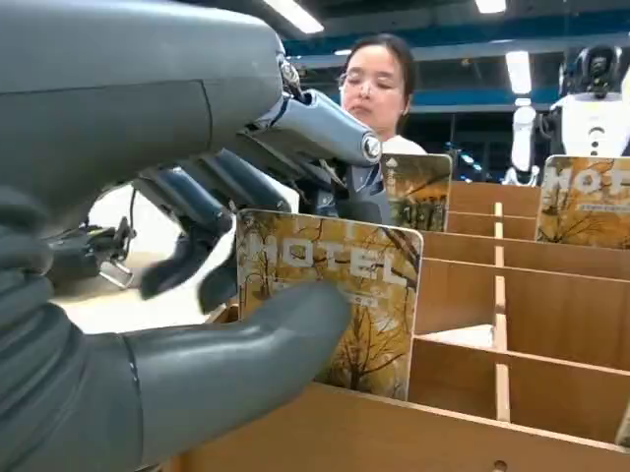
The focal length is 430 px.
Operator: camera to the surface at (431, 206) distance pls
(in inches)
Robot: 8.8
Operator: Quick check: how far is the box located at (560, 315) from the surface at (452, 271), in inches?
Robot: 1.9
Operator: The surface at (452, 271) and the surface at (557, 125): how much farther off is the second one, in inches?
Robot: 70.7
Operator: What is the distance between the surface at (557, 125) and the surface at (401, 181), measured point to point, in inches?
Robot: 84.8
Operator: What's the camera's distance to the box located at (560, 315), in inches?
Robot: 7.1
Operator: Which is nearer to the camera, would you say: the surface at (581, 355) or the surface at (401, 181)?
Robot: surface at (581, 355)
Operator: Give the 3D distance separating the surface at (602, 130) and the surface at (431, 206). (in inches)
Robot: 85.0
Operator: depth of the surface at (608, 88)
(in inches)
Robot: 85.3
